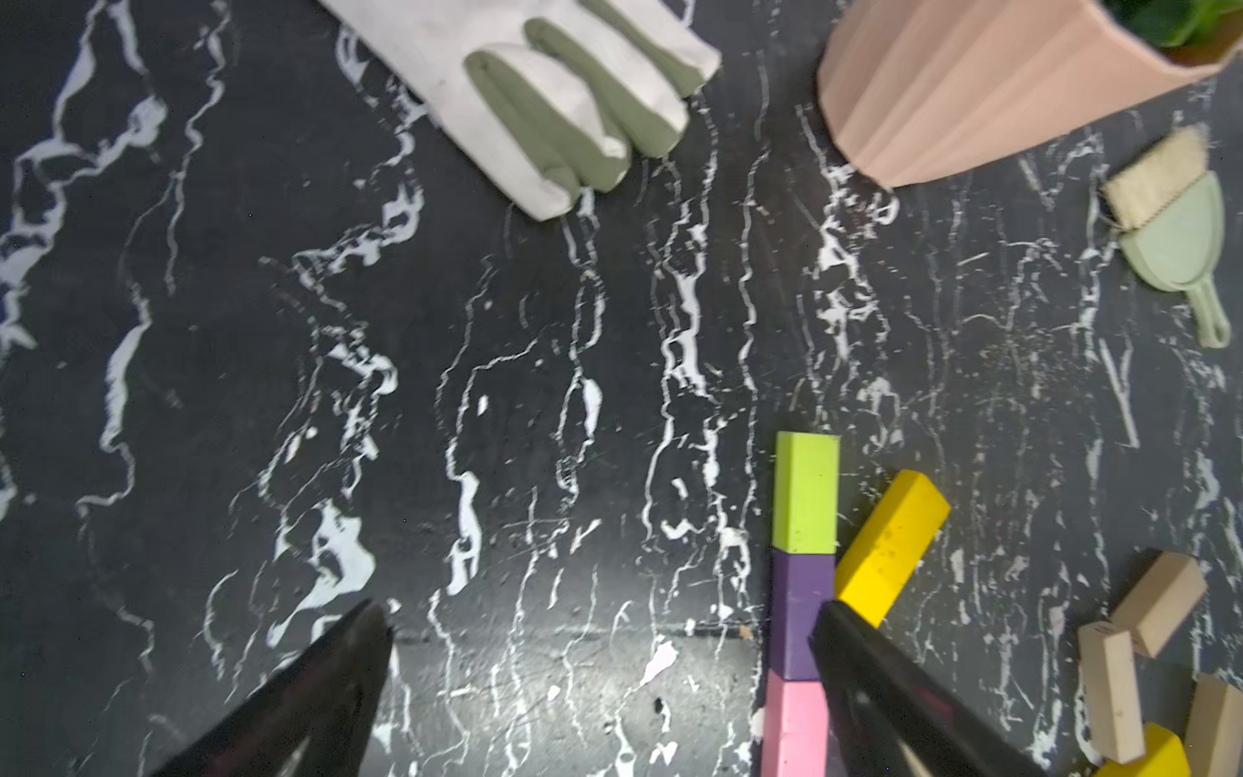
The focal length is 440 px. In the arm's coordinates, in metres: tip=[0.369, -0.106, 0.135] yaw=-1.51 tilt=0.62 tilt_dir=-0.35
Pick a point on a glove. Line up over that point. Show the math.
Glove: at (507, 66)
Spot straight below the gripper: (540, 513)
Gap right in the image ≈ -0.019 m
Gap up in the image ≈ 0.207 m
Image right, in the arm's axes = (cos(yaw), sin(yaw)) = (cos(-1.51), sin(-1.51)) = (0.061, -0.998)
Image up, in the arm's axes = (-sin(yaw), cos(yaw)) = (0.998, 0.061)
Move = gap right × image right + gap up × image up = -0.019 × (0.061, -0.998) + 0.207 × (0.998, 0.061) = (0.205, 0.032) m
Goal = tip + move = (0.369, -0.106) + (0.205, 0.032) = (0.574, -0.074) m
Distance to move = √(0.205² + 0.032²) = 0.207 m
Lined up before the move (within 0.02 m)? 0.207 ≥ 0.02, so no
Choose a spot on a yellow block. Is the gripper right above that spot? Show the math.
Yellow block: at (882, 557)
Spot straight below the gripper: (540, 513)
Gap right in the image ≈ 0.189 m
Gap up in the image ≈ -0.031 m
Image right, in the arm's axes = (cos(yaw), sin(yaw)) = (cos(-1.51), sin(-1.51)) = (0.061, -0.998)
Image up, in the arm's axes = (-sin(yaw), cos(yaw)) = (0.998, 0.061)
Move = gap right × image right + gap up × image up = 0.189 × (0.061, -0.998) + (-0.031) × (0.998, 0.061) = (-0.019, -0.191) m
Goal = tip + move = (0.369, -0.106) + (-0.019, -0.191) = (0.350, -0.297) m
Distance to move = √((-0.019)² + (-0.191)²) = 0.192 m
Lined up (within 0.02 m)? 0.192 ≥ 0.02, so no
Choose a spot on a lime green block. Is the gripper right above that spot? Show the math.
Lime green block: at (805, 503)
Spot straight below the gripper: (540, 513)
Gap right in the image ≈ 0.139 m
Gap up in the image ≈ 0.000 m
Image right, in the arm's axes = (cos(yaw), sin(yaw)) = (cos(-1.51), sin(-1.51)) = (0.061, -0.998)
Image up, in the arm's axes = (-sin(yaw), cos(yaw)) = (0.998, 0.061)
Move = gap right × image right + gap up × image up = 0.139 × (0.061, -0.998) + 0.000 × (0.998, 0.061) = (0.008, -0.139) m
Goal = tip + move = (0.369, -0.106) + (0.008, -0.139) = (0.377, -0.245) m
Distance to move = √(0.008² + (-0.139)²) = 0.139 m
Lined up (within 0.02 m)? 0.139 ≥ 0.02, so no
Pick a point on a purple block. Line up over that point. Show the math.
Purple block: at (800, 570)
Spot straight below the gripper: (540, 513)
Gap right in the image ≈ 0.135 m
Gap up in the image ≈ -0.033 m
Image right, in the arm's axes = (cos(yaw), sin(yaw)) = (cos(-1.51), sin(-1.51)) = (0.061, -0.998)
Image up, in the arm's axes = (-sin(yaw), cos(yaw)) = (0.998, 0.061)
Move = gap right × image right + gap up × image up = 0.135 × (0.061, -0.998) + (-0.033) × (0.998, 0.061) = (-0.025, -0.137) m
Goal = tip + move = (0.369, -0.106) + (-0.025, -0.137) = (0.344, -0.243) m
Distance to move = √((-0.025)² + (-0.137)²) = 0.139 m
Lined up before the move (within 0.02 m)? 0.139 ≥ 0.02, so no
